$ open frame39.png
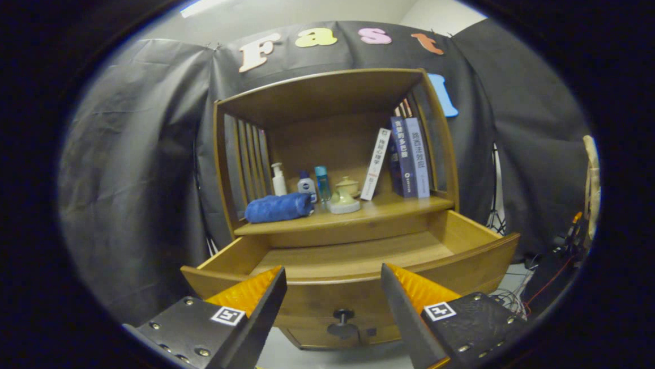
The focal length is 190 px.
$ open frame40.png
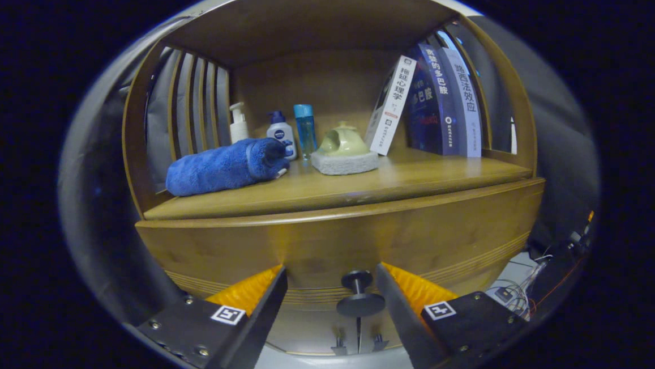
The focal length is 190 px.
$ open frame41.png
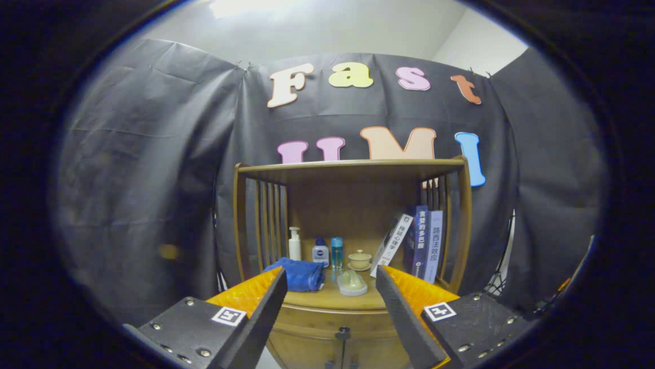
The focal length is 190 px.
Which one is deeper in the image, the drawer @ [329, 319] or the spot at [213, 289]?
the spot at [213, 289]

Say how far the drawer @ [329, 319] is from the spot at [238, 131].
~941 mm

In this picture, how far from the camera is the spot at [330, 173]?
It's about 496 mm away.

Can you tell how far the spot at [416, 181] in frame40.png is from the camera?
The depth is 149 mm.

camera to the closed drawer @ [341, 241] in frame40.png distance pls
133 mm or so.

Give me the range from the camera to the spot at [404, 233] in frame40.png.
The camera is 131 mm from the spot at [404, 233] in frame40.png.

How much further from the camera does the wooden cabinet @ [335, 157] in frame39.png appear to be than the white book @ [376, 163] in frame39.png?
About 181 mm further away.

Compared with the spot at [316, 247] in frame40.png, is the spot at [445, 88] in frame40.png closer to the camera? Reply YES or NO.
NO

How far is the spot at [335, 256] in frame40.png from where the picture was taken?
The camera is 136 mm from the spot at [335, 256] in frame40.png.

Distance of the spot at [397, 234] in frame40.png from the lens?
Maybe 131 mm.

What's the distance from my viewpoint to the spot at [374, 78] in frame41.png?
About 818 mm.

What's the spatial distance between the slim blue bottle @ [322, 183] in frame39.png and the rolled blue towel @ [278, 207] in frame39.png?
I'd say 234 mm.

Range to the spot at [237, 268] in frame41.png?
It's 695 mm away.

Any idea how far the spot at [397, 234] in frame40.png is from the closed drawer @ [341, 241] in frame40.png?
They're about 44 mm apart.

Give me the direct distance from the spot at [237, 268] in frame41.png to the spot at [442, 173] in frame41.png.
Estimated: 908 mm.

